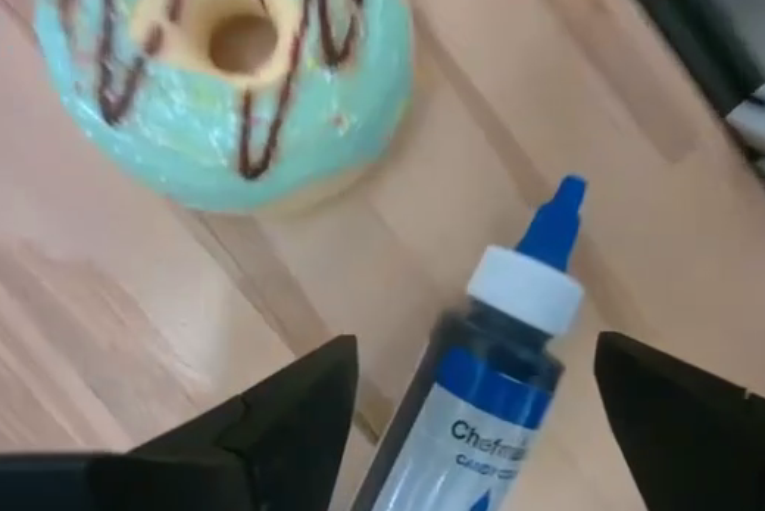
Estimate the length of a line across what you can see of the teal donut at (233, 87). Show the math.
Physical span ≈ 8.2 cm
Edge pixels: (65, 105), (406, 105)
Apparent span = 406 - 65 = 341 px
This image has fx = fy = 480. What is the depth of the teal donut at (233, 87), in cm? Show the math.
Distance = focal length × physical span / apparent span = 480 × 8.2 / 341 = 11.5 cm
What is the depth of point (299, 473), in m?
0.072
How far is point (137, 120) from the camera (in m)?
0.113
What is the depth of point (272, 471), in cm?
6.3
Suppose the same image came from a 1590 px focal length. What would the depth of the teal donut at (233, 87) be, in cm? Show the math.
Distance = focal length × physical span / apparent span = 1590 × 8.2 / 341 = 38.2 cm
